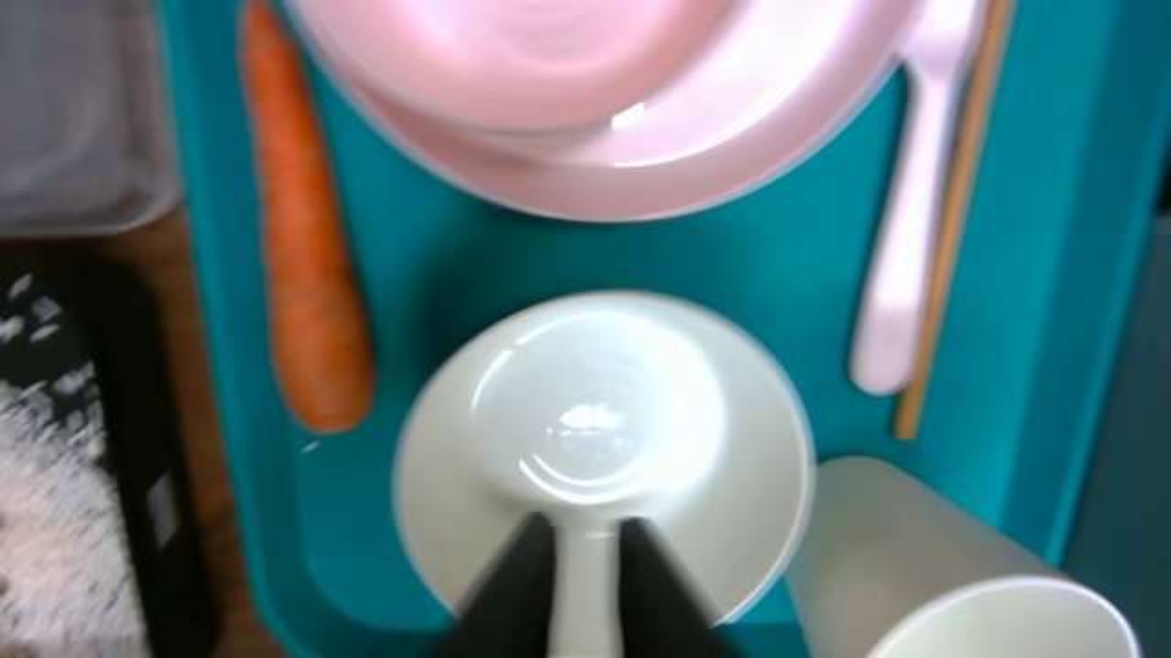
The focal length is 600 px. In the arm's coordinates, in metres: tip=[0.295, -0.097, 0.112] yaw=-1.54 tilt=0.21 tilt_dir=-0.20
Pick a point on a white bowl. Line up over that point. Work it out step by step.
White bowl: pixel (602, 457)
Going straight down, the gripper lands at: (570, 366)
Gap right in the image ~ 0.011 m
Gap up in the image ~ -0.032 m
Image right, in the arm's axes = (cos(yaw), sin(yaw)) = (cos(-1.54), sin(-1.54)) = (0.031, -1.000)
Image up, in the arm's axes = (-sin(yaw), cos(yaw)) = (1.000, 0.031)
Move = gap right * image right + gap up * image up = 0.011 * (0.031, -1.000) + (-0.032) * (1.000, 0.031) = (-0.032, -0.012) m
New position = tip + move = (0.295, -0.097) + (-0.032, -0.012) = (0.263, -0.109) m
Distance to move = sqrt((-0.032)**2 + (-0.012)**2) = 0.034 m
Lined up to begin with (within 0.02 m)? 0.034 >= 0.02, so no
